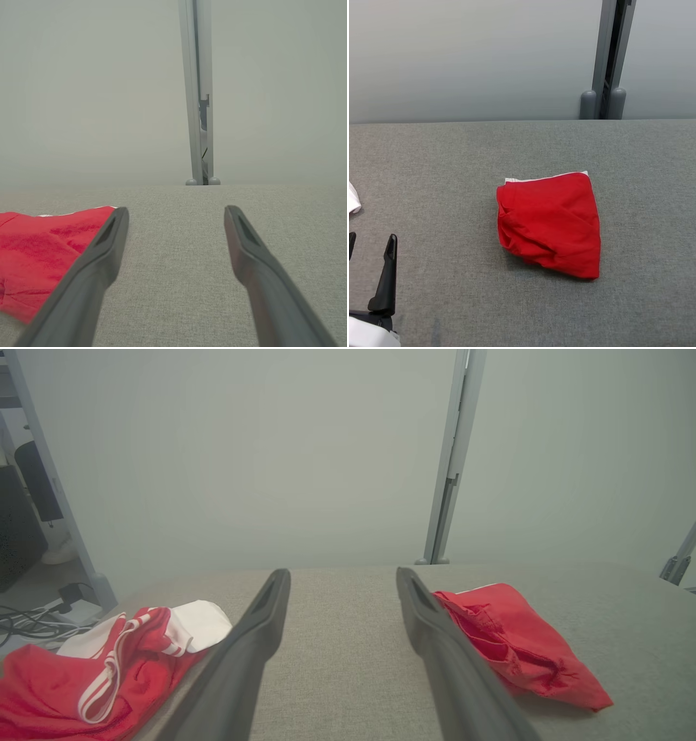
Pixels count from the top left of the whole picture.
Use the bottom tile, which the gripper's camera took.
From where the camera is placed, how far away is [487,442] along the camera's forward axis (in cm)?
71.4

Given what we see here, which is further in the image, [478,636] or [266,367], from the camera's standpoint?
[266,367]

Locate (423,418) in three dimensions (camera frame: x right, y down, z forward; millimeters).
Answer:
(191, -353, 668)

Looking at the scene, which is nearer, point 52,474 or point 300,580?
point 300,580

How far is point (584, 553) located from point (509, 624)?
0.927 metres

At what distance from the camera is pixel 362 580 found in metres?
0.476

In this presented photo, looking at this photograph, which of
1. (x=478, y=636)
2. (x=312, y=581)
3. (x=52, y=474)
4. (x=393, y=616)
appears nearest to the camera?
(x=478, y=636)

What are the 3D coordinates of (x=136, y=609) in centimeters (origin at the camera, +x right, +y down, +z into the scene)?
(-32.9, 8.1, 40.7)

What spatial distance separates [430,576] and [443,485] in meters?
0.383

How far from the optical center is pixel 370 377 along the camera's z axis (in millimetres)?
613

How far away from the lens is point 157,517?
2.257 ft

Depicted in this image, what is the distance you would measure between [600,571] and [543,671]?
18.63 inches

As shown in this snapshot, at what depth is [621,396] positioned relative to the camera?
0.680 m

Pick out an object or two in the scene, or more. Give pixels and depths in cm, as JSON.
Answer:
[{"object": "floor", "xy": [49, 580], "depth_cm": 117.8}]

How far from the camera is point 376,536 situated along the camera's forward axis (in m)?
0.801

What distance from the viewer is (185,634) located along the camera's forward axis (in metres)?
0.276

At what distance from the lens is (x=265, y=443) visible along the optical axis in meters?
0.648

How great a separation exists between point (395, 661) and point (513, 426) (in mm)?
730
